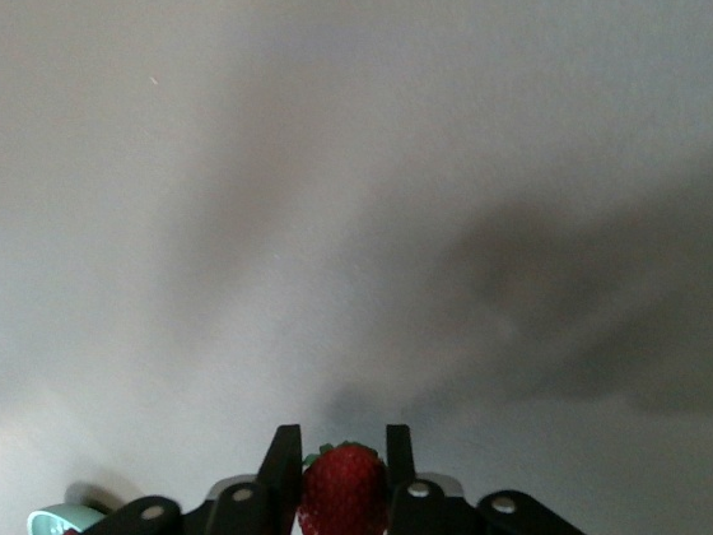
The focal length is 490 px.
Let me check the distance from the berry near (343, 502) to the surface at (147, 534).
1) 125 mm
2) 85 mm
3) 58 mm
3)

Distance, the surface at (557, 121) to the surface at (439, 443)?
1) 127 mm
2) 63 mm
1)

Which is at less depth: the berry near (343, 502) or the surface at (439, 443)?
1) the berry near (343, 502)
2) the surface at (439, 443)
1)

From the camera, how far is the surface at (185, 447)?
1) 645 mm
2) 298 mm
2)

